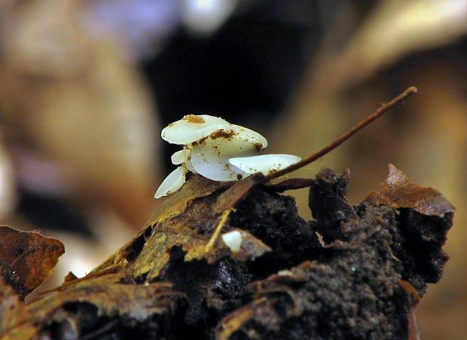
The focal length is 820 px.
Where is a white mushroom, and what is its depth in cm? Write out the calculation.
Pixel: (216, 151)
Opposite edges: (162, 137), (299, 158)
Size in the image = sqrt((299 - 162)^2 + (158 - 137)^2) = 139 px
True size: about 1.8 cm
Depth = focal length * true size / size in the image = 820 * 1.8 / 139 = 10.6 cm
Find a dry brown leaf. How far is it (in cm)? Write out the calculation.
Pixel: (187, 228)
Opposite edges: (95, 271), (262, 178)
Size in the image = sqrt((262 - 95)^2 + (271 - 178)^2) = 191 px
True size: about 2.4 cm
Depth = focal length * true size / size in the image = 820 * 2.4 / 191 = 10.3 cm
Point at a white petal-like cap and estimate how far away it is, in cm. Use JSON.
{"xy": [221, 155], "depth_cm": 10.9}
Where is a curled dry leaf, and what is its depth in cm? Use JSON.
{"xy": [409, 195], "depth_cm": 10.5}
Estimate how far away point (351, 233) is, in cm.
9.9
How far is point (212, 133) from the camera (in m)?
0.108
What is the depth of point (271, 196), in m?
0.105
